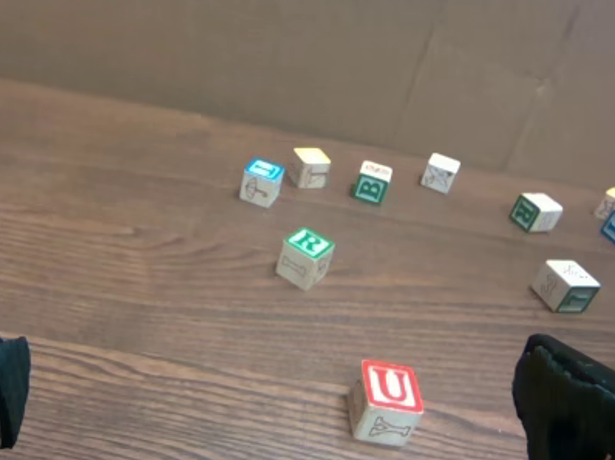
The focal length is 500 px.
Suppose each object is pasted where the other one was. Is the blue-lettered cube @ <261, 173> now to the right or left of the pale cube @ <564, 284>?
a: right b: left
a
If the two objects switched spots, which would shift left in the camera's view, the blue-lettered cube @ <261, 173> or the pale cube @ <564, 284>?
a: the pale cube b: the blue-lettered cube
a
